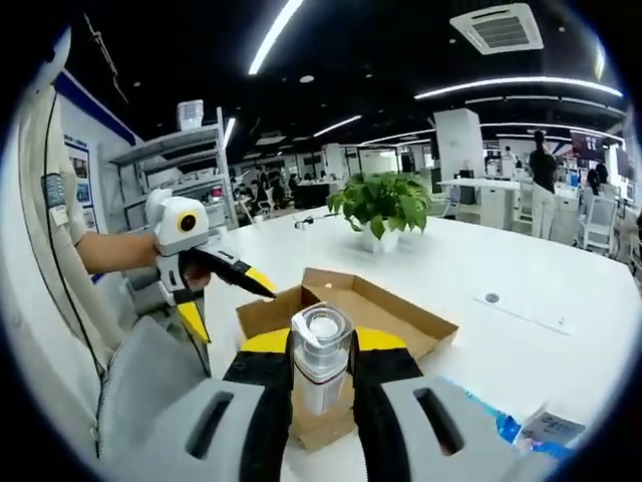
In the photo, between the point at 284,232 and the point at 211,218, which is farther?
the point at 211,218

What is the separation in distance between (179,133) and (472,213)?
482.6 centimetres

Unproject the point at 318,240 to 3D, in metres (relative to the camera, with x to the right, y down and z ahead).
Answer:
(-0.019, 0.017, 1.030)

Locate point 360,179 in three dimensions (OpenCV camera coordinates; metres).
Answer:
(0.133, -0.201, 0.711)

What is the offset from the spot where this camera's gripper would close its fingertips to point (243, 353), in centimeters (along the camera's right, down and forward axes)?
(-4.6, -0.5, -5.1)

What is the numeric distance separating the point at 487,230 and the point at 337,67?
3.04 meters

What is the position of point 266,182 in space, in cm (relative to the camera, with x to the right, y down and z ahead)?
(-163.4, -159.8, 589.1)

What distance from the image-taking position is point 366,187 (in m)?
0.65

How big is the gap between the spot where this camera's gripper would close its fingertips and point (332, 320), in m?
0.03

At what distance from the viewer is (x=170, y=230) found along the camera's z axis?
209 millimetres

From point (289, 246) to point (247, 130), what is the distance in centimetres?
481.5

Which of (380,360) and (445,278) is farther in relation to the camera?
(445,278)

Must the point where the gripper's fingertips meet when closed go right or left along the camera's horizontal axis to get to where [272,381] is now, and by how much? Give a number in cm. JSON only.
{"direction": "left", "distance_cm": 2.9}

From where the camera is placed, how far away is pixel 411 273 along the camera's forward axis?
1.920ft

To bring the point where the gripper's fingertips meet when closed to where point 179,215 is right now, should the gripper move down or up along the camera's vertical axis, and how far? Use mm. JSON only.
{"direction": "up", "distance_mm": 81}

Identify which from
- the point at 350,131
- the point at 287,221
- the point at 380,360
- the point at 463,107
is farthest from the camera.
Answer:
the point at 350,131

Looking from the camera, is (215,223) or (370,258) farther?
(215,223)

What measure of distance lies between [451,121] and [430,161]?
55.07 inches

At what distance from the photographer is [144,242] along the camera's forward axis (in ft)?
0.79

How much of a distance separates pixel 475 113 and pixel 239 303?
21.617 feet

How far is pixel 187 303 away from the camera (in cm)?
19.9

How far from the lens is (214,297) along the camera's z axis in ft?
2.00

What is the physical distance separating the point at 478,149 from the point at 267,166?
20.031 feet

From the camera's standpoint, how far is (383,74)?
2.65m

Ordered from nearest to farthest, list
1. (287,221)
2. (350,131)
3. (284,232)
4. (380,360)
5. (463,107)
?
(380,360) → (284,232) → (287,221) → (463,107) → (350,131)

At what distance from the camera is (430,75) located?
8.198ft

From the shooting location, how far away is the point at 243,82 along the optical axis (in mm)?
2374
